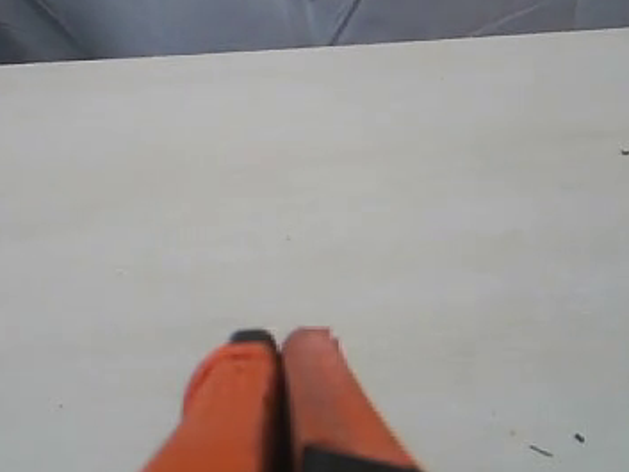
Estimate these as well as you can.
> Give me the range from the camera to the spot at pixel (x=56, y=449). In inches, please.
about 13.9 in
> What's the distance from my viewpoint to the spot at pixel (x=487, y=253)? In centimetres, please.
about 45.9 cm
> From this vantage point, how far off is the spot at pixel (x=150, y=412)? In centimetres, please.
about 36.9 cm
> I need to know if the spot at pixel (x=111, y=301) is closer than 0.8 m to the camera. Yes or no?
yes
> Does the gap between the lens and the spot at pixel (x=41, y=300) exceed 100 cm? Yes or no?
no
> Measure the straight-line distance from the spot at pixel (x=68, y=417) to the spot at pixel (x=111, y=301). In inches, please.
about 2.9 in
